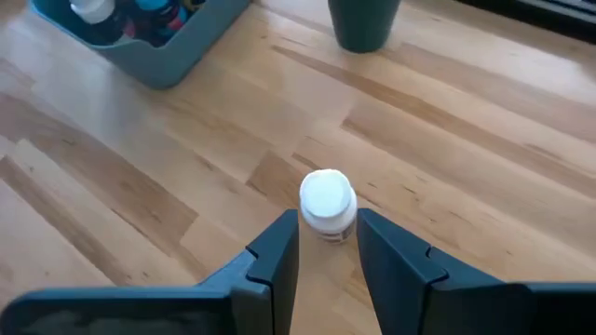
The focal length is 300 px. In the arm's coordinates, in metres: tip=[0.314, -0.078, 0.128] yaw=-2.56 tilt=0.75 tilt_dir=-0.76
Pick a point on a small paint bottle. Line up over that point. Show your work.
Small paint bottle: pixel (327, 207)
Going straight down, the gripper lands at: (354, 253)
Offset right in the picture ≈ -0.008 m
Offset up in the picture ≈ 0.015 m
Picture right, in the arm's axes = (cos(yaw), sin(yaw)) = (cos(-2.56), sin(-2.56)) = (-0.836, -0.549)
Picture up, in the arm's axes = (-sin(yaw), cos(yaw)) = (0.549, -0.836)
Move = offset right * picture right + offset up * picture up = -0.008 * (-0.836, -0.549) + 0.015 * (0.549, -0.836) = (0.015, -0.008) m
Target = tip + move = (0.314, -0.078) + (0.015, -0.008) = (0.329, -0.086) m
Length of the move = sqrt(0.015^2 + (-0.008)^2) = 0.017 m
Lined up already (within 0.02 m)? 0.017 < 0.02, so yes
